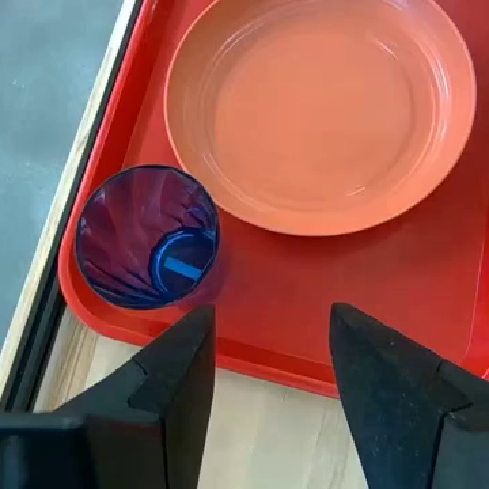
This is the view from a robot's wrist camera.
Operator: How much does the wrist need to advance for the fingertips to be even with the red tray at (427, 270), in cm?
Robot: approximately 22.6 cm
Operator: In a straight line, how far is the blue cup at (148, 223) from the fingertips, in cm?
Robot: approximately 24.6 cm
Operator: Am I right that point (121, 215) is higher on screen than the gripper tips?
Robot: yes
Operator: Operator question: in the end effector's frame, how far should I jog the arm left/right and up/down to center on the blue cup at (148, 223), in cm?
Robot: left 8.0 cm, then down 4.2 cm
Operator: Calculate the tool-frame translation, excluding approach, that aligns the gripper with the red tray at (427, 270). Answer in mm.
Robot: right 139 mm, then down 80 mm
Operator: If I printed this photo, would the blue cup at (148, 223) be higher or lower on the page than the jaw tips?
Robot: higher
